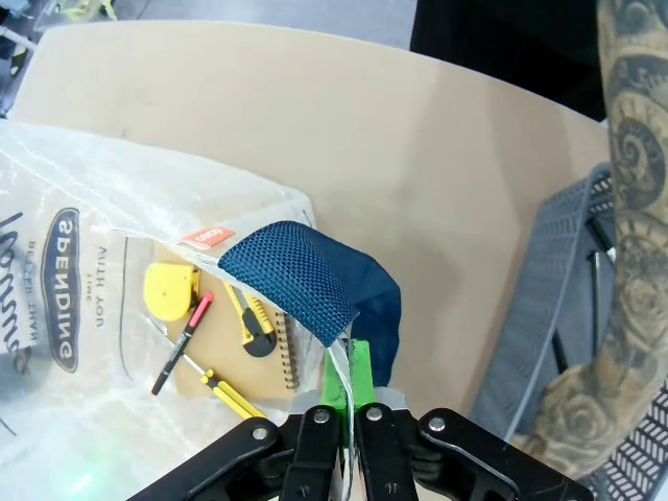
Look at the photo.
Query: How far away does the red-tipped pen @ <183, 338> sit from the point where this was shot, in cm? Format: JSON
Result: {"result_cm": 35}
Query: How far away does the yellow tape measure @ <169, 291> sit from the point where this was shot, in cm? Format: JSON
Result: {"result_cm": 35}
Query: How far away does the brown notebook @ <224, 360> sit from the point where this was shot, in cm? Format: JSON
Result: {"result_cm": 36}
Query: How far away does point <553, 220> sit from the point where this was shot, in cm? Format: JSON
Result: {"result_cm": 29}
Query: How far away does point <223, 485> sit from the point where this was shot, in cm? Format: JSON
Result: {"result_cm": 8}
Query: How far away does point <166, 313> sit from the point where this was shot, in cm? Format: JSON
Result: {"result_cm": 35}
